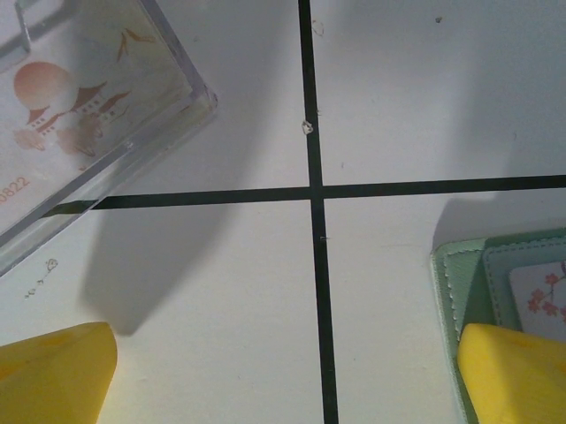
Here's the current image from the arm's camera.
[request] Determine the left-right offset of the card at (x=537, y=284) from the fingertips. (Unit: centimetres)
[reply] right by 6.8 cm
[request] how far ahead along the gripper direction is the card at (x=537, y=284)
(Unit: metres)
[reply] about 0.007 m
